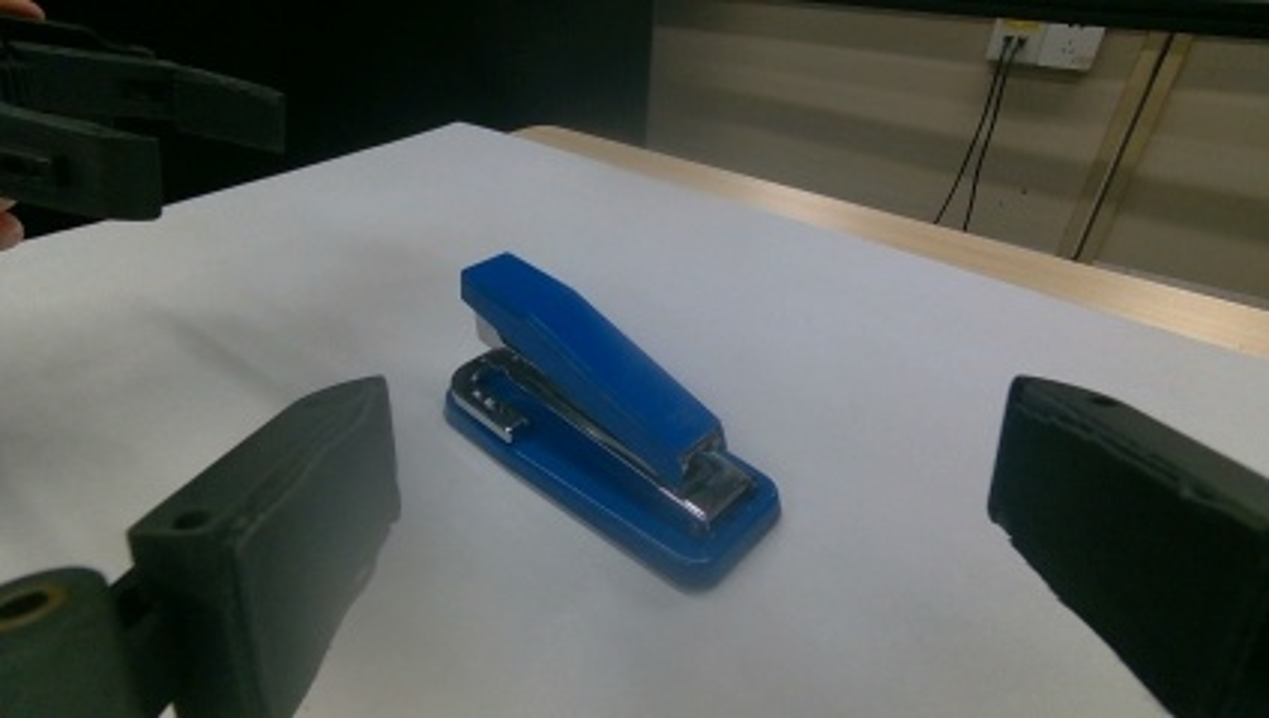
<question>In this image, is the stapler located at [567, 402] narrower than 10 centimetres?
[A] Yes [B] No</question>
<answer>A</answer>
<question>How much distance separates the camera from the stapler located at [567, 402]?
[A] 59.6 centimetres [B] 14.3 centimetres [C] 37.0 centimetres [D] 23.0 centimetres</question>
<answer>D</answer>
